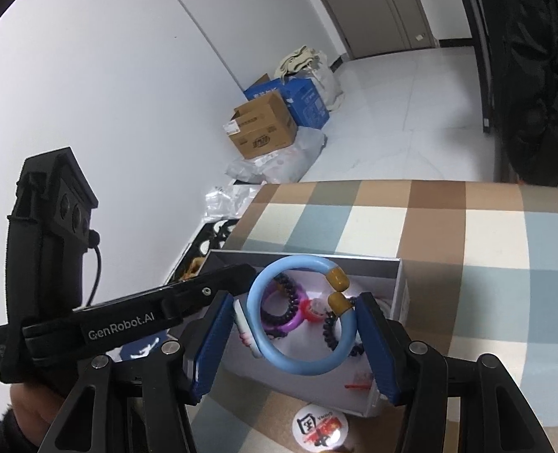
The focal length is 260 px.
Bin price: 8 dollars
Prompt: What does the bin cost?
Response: 8 dollars

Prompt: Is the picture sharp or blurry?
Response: The picture is mostly sharp, with clear detail on the gripper and the objects near it.

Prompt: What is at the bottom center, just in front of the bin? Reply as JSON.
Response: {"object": "round white badge with a colorful design"}

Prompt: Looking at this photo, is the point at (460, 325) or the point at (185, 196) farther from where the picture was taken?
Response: point at (185, 196)

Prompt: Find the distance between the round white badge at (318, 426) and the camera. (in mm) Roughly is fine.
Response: 142

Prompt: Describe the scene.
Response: A black gripper holds a blue ring-shaped item above a gray bin containing bracelets and other small things. The bin sits on a surface with a brown, blue and cream checked pattern. Behind it are a white wall, a pale tiled floor, a cardboard box and some plastic bags.

